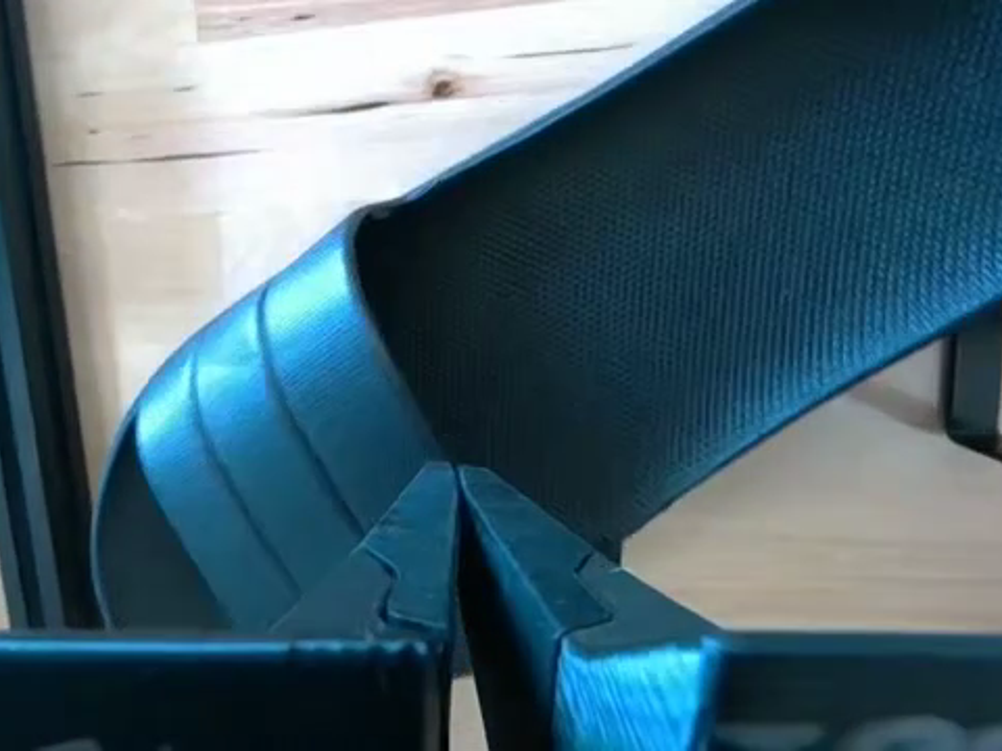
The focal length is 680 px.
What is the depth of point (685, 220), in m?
0.148
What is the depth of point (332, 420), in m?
0.126
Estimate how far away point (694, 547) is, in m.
0.180
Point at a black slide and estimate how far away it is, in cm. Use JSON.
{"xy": [568, 322], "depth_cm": 15.4}
